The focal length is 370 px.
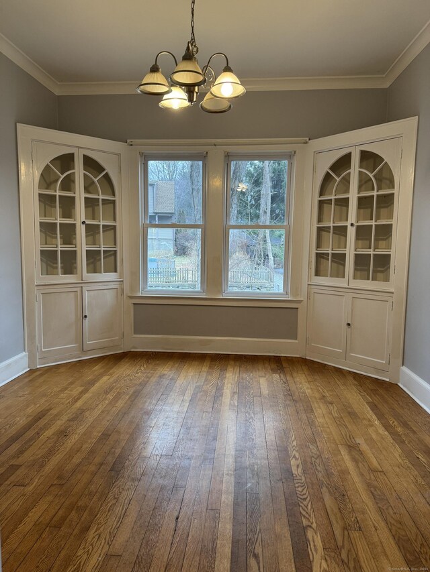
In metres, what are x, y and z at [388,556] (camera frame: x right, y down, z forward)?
(0.76, 1.18, 1.62)

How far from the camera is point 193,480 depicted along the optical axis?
6.94ft

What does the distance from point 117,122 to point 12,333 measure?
2692 millimetres

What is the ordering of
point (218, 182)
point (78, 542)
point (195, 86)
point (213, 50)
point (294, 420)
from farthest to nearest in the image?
point (218, 182), point (213, 50), point (294, 420), point (195, 86), point (78, 542)

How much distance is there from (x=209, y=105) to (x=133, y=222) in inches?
88.6

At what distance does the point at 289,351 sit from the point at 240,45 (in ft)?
10.9

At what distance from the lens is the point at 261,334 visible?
457 cm

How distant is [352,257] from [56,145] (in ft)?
11.2

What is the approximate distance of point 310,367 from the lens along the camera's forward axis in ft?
13.6

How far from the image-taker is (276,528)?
5.82 feet

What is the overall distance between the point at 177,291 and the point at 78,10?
293 centimetres

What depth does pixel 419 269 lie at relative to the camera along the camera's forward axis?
3373mm

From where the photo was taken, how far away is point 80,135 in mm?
4160

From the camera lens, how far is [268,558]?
1.60 metres

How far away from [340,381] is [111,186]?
11.1 ft

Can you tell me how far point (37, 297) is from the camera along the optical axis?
397 cm

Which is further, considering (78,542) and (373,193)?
(373,193)

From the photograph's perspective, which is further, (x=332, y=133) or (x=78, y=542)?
(x=332, y=133)

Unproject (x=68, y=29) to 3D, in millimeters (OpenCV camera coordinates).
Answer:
(-1300, -2272, 3277)

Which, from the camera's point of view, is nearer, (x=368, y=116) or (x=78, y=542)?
(x=78, y=542)

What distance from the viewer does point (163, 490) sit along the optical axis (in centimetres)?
203

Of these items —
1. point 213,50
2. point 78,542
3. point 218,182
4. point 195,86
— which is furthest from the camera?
point 218,182

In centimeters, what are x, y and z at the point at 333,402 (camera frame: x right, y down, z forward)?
(103, 101, 321)
